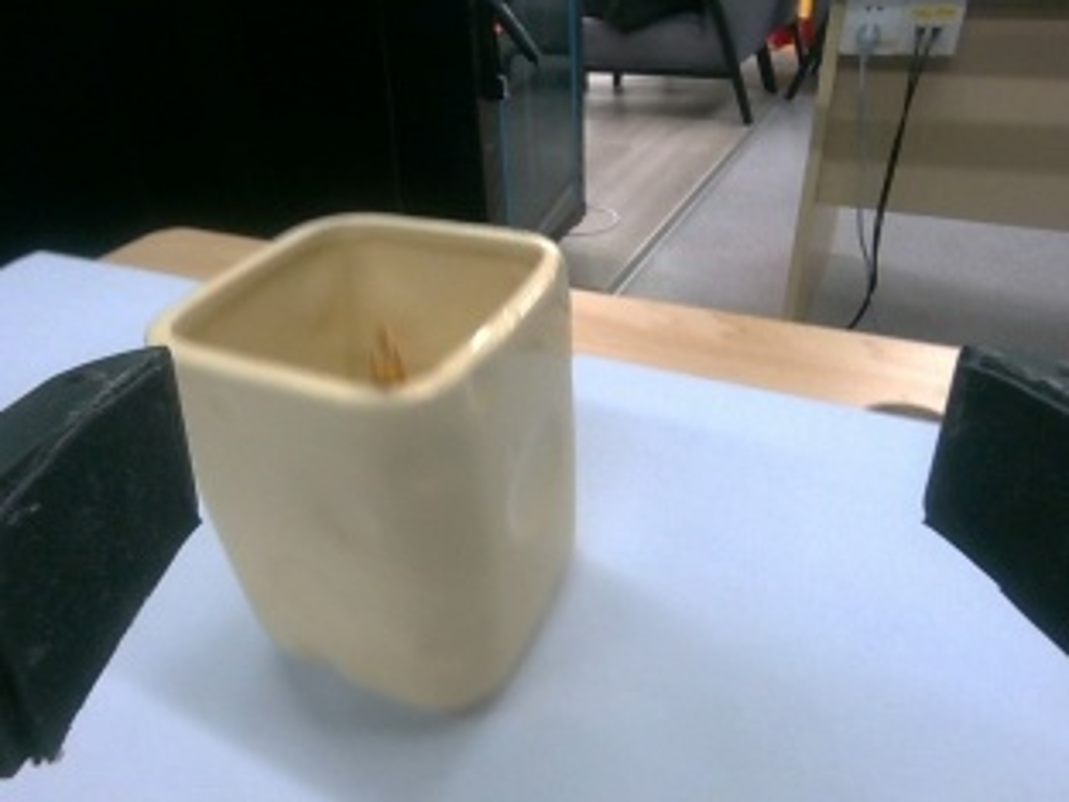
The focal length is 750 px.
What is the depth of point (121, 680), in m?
0.22
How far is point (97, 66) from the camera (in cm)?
119.7
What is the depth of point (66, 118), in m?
1.17
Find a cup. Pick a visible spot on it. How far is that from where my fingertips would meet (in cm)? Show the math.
Where the fingertips would meet: pixel (564, 433), depth ≈ 11.2 cm
Cup: pixel (371, 347), depth ≈ 23.5 cm
Forward = object depth - fingertip depth = 23.5 - 11.2 = 12.3 cm
Right of the fingertips ≈ -5.1 cm
Down from the fingertips ≈ -2.0 cm
Total distance = sqrt(forward^2 + right^2 + down^2) = sqrt(12.3^2 + (-5.1)^2 + (-2.0)^2) = 13.5 cm
